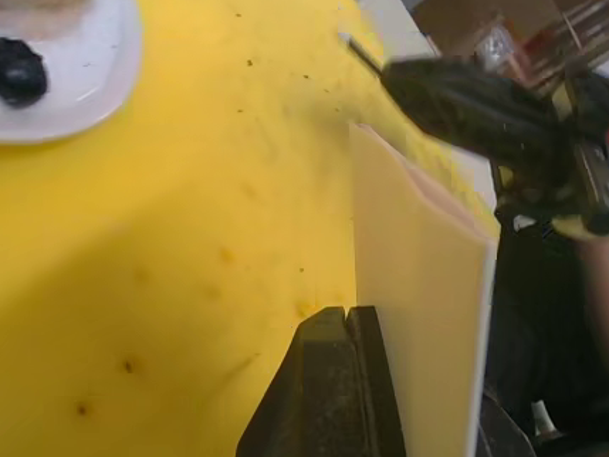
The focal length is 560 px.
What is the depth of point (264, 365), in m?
0.16
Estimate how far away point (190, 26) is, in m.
0.20
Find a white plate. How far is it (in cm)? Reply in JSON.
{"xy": [92, 63], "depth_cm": 13.8}
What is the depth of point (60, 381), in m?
0.11
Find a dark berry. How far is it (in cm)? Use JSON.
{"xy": [17, 75], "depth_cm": 11.3}
